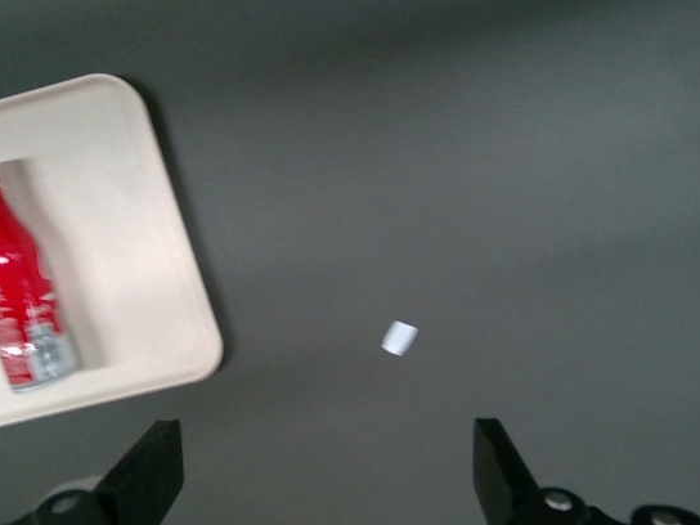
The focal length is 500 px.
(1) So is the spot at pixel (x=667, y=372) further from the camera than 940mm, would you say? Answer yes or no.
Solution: no
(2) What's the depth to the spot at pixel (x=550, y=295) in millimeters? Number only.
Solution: 434
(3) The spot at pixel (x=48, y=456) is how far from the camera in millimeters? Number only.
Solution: 469
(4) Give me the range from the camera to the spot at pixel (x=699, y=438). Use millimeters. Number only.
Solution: 461
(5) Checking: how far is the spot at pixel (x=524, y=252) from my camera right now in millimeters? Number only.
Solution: 426
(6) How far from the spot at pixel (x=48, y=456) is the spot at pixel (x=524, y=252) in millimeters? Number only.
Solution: 479
